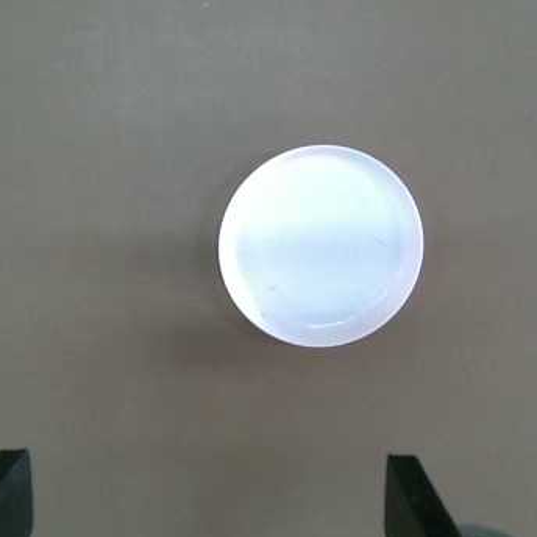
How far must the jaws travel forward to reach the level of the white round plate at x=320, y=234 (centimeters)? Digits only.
39
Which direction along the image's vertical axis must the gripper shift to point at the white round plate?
up
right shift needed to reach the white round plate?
Yes
